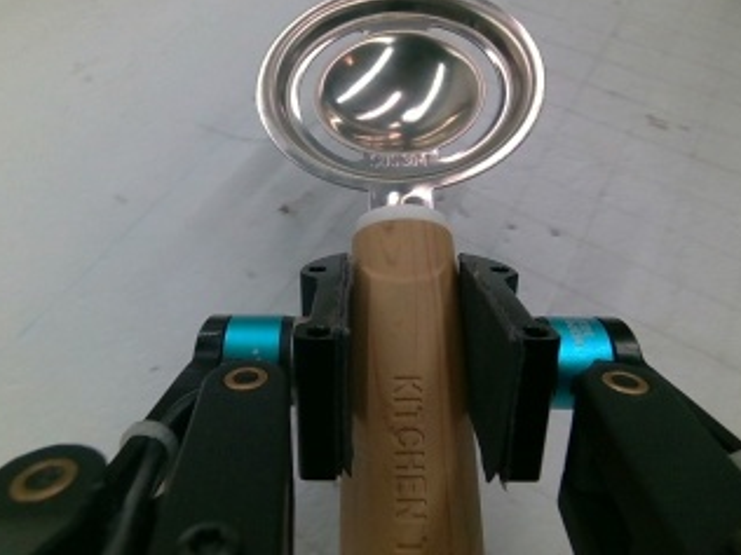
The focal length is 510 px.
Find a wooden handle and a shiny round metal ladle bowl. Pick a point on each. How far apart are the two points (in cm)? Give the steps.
Wooden handle: at (411, 483), depth ≈ 7.2 cm
Shiny round metal ladle bowl: at (399, 80), depth ≈ 12.4 cm
Offset across the image ≈ 7.7 cm
Depth offset = 12.4 - 7.2 = 5.2 cm
Total distance = √(offset across the image² + depth offset²) = √(7.7² + 5.2²) = 9.3 cm
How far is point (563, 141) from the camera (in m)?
0.189
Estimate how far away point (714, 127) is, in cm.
19.4
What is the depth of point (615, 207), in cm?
17.2
